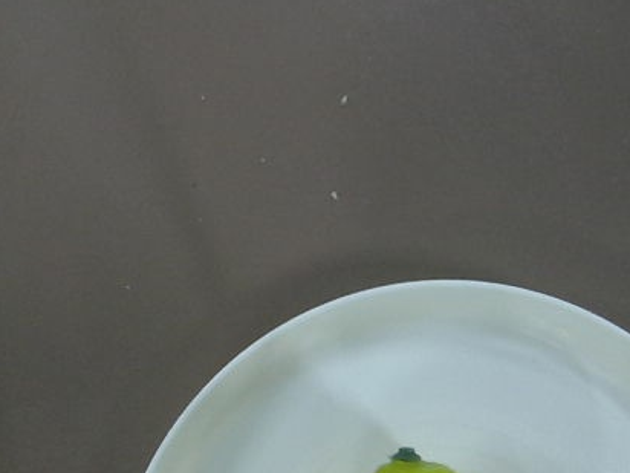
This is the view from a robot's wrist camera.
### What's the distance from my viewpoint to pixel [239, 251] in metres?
0.214 m

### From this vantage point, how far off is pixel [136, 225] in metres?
0.215 m

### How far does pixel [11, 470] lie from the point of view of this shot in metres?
0.206 m

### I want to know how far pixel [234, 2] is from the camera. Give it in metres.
0.224 m

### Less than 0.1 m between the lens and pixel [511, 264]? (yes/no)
no

